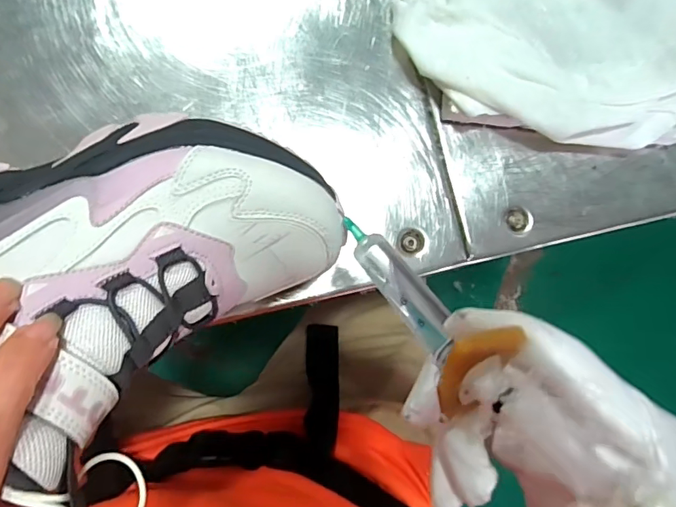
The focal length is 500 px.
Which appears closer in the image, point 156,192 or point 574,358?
point 574,358

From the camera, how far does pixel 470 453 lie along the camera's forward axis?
0.20m

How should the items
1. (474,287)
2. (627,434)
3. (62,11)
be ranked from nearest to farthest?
1. (627,434)
2. (62,11)
3. (474,287)

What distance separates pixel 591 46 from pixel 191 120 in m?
0.26

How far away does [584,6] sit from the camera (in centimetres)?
31.7

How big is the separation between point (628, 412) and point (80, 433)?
195 mm

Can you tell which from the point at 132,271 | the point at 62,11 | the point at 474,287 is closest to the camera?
the point at 132,271

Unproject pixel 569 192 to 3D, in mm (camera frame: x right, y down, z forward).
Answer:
(154, -42, 333)

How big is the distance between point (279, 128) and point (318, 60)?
0.05 m

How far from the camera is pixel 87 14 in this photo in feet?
0.97

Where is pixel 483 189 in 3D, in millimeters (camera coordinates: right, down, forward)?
(94, -43, 324)

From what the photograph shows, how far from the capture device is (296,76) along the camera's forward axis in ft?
1.02

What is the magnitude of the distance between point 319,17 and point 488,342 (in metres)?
0.24

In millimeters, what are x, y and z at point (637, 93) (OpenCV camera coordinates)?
(187, -101, 309)

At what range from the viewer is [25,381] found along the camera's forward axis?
0.16 m

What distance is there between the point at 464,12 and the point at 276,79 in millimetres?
127

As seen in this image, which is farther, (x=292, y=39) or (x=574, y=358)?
(x=292, y=39)

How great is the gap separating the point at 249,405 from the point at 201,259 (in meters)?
0.29

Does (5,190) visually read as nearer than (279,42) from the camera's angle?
Yes

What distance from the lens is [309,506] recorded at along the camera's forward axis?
326 mm

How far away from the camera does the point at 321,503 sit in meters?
0.34

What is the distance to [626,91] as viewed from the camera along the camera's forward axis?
309mm

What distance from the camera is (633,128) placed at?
1.041 ft
